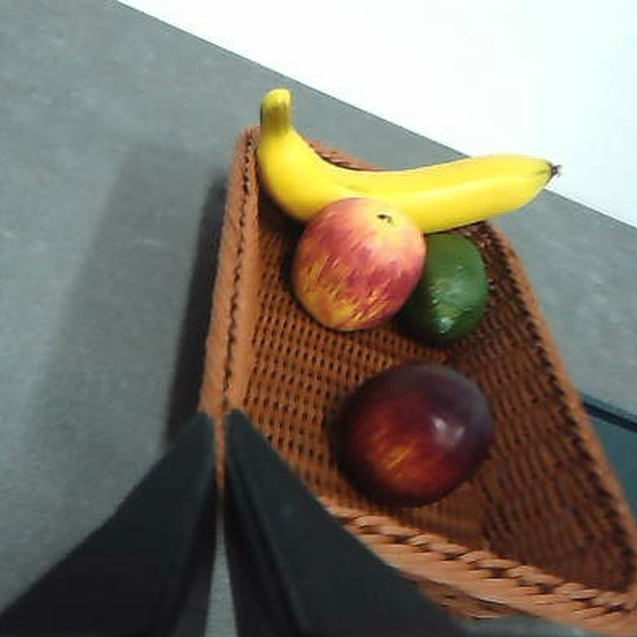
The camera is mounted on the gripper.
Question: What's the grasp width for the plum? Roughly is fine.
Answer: 7 centimeters.

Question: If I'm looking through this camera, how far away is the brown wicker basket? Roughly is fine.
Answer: 33 centimeters.

